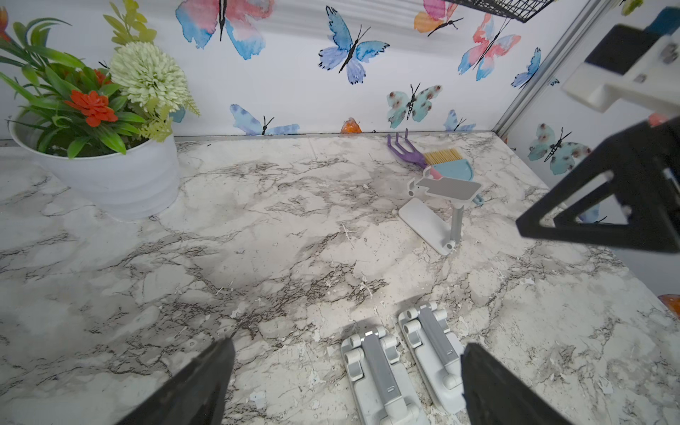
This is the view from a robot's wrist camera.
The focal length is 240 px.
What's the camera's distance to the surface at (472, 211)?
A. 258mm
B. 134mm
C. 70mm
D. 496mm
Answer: D
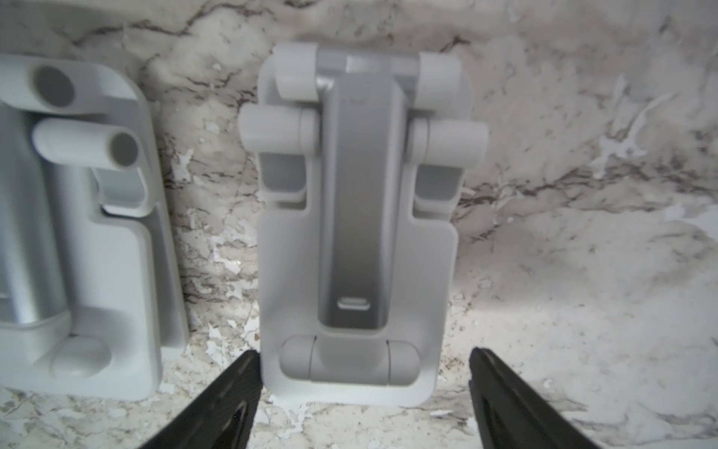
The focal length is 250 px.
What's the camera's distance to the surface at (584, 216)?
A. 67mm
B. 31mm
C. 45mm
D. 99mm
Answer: D
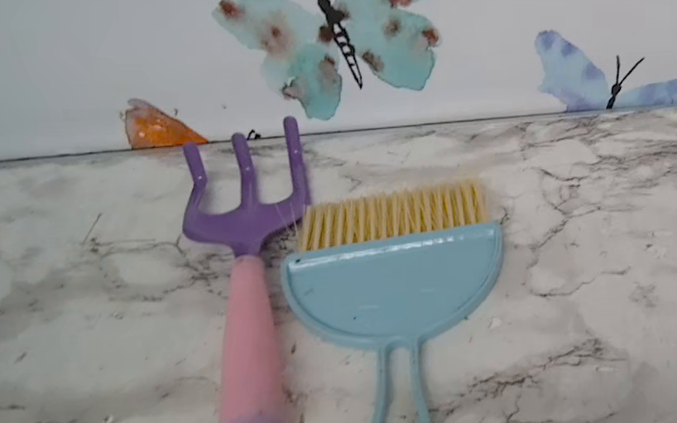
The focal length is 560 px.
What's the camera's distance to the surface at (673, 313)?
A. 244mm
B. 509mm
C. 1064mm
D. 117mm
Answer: A
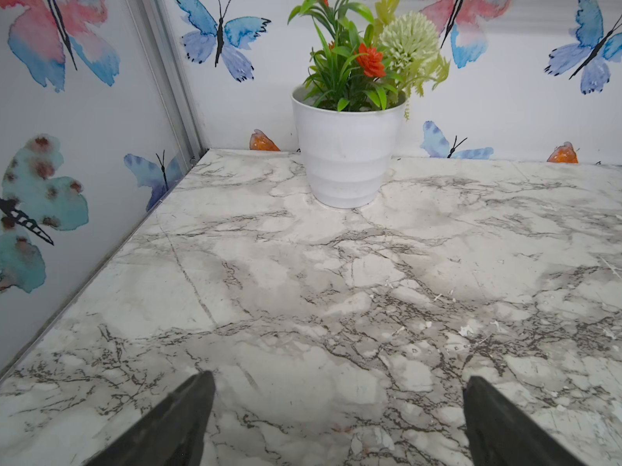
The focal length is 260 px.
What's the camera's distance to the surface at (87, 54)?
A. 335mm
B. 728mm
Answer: A
